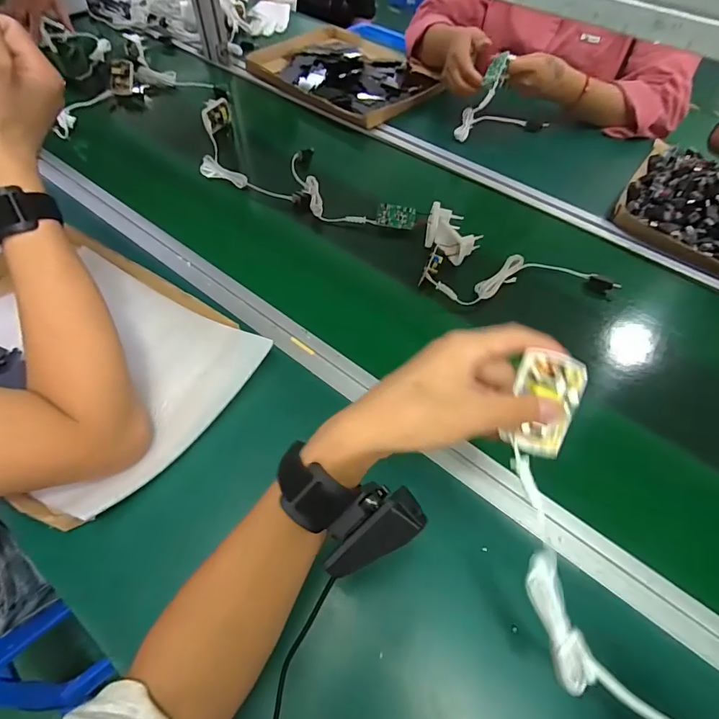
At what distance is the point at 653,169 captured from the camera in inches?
28.16

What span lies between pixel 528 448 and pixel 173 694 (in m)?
0.271

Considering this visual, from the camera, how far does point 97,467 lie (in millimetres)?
368

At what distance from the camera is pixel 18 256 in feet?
1.142

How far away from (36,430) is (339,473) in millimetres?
247

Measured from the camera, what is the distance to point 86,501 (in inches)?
15.07

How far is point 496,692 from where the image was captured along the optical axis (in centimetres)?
33.7

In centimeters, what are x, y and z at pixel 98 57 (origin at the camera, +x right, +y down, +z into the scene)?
(-57.0, -65.8, 94.1)

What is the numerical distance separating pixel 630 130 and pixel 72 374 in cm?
97.8

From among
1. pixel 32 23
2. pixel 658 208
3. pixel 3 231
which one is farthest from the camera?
pixel 32 23

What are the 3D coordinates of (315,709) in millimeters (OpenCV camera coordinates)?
(-33, 267, 329)

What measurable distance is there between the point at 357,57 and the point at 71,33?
687 millimetres

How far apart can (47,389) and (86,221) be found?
35.4 centimetres

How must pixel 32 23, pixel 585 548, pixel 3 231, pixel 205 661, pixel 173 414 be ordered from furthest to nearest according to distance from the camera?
1. pixel 32 23
2. pixel 173 414
3. pixel 585 548
4. pixel 3 231
5. pixel 205 661

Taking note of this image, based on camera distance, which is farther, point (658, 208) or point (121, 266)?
point (658, 208)

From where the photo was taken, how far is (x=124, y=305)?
1.713ft

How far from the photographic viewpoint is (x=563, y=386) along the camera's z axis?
26.8 cm

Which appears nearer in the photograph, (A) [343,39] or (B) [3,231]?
(B) [3,231]

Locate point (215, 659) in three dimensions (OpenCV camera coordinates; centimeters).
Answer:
(-9.2, 19.2, 27.6)

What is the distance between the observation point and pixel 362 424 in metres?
0.249

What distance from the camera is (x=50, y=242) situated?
13.96 inches

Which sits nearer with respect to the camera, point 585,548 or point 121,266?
point 585,548

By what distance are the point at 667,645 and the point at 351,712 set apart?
0.264m
